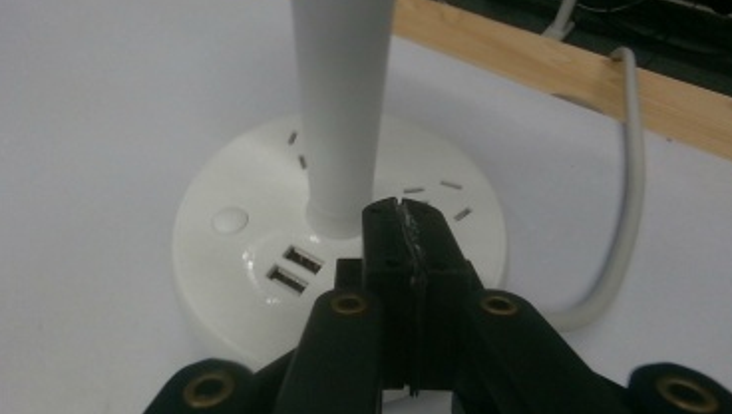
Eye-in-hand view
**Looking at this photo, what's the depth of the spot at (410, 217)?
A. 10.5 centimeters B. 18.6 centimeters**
A

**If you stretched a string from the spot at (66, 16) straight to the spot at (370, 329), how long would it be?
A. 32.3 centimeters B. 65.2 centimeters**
A

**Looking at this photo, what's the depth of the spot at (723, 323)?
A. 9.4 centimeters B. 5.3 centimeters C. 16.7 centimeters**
C

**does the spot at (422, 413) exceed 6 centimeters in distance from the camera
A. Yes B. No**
A

